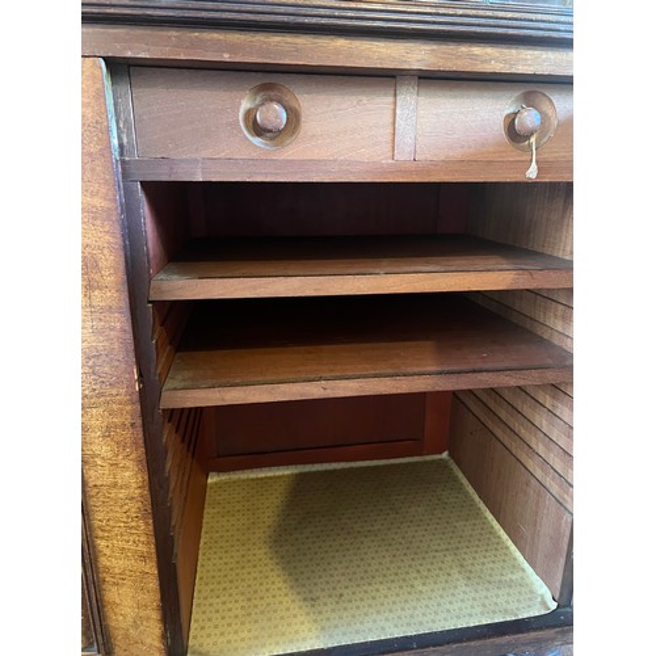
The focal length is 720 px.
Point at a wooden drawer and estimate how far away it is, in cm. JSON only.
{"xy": [222, 133], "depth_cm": 73.7}
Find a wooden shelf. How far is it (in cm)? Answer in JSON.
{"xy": [352, 266], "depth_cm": 85.3}
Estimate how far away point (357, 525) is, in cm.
113.9
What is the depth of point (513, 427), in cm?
107.8
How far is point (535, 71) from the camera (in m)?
0.761
